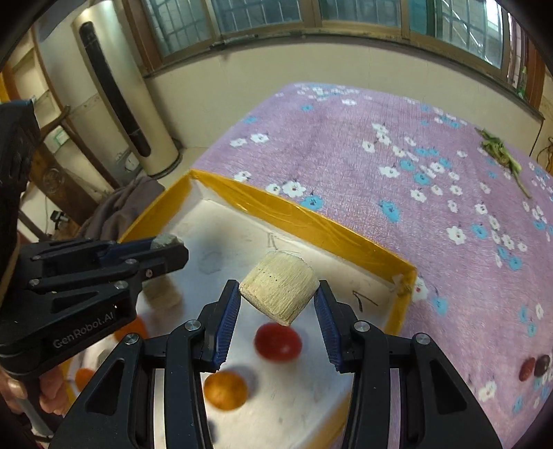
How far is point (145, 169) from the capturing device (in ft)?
5.144

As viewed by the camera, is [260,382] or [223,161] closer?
[260,382]

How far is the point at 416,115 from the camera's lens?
29.7cm

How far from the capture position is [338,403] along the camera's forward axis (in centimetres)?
11.0

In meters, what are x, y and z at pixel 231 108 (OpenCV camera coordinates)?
(-0.298, -0.837, 1.264)

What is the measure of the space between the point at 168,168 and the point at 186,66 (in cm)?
88.8

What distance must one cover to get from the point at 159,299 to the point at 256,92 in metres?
1.302

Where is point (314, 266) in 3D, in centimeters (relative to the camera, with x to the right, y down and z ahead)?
(3.3, 3.0, 17.4)

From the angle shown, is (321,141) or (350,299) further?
(321,141)

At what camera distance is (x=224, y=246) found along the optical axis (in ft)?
0.644

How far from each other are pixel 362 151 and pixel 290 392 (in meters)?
0.279

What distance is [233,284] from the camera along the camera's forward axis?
0.109 metres

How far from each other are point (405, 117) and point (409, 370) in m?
0.401

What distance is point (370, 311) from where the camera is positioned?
146mm

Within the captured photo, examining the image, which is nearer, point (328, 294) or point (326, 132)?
point (328, 294)

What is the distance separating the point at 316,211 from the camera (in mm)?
210

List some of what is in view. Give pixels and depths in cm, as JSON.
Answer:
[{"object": "orange fruit", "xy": [225, 390], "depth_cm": 10.6}, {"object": "smooth round red fruit", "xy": [278, 341], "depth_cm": 12.3}]

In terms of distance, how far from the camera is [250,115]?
351 mm
